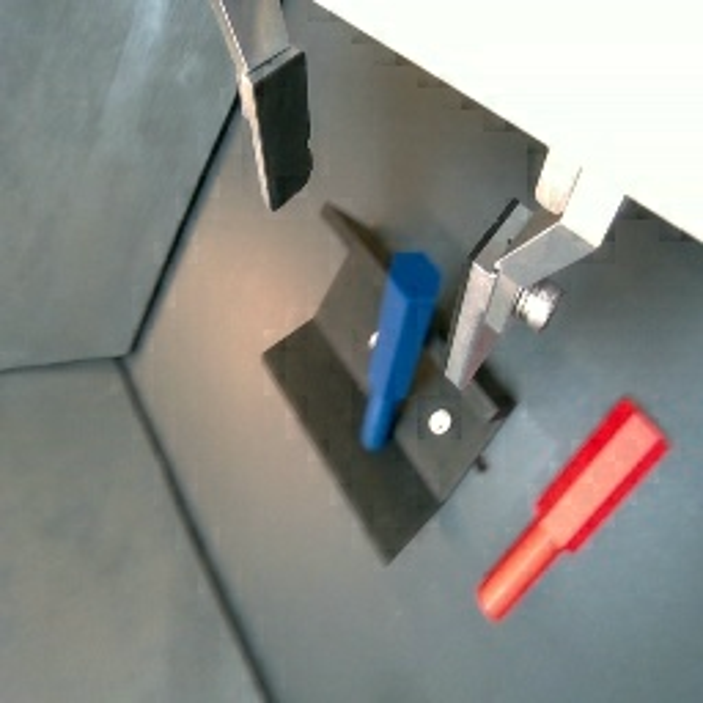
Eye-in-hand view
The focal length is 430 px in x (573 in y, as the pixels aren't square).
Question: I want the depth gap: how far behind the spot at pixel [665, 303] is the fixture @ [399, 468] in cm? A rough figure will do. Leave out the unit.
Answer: 5

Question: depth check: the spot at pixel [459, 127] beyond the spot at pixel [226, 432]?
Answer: No

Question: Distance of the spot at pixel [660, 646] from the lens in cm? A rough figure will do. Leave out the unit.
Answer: 19

